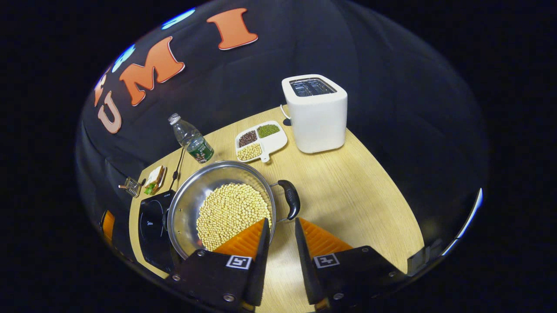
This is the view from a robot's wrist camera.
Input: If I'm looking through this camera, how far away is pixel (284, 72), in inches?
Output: 20.0 inches.
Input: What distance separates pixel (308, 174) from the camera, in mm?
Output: 304 millimeters.
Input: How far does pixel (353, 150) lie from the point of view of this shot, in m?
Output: 0.313 meters.
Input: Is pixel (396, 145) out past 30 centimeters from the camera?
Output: Yes.
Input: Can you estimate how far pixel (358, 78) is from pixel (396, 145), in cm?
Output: 44.8 centimeters.
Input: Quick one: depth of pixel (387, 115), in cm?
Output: 51.3 centimeters.
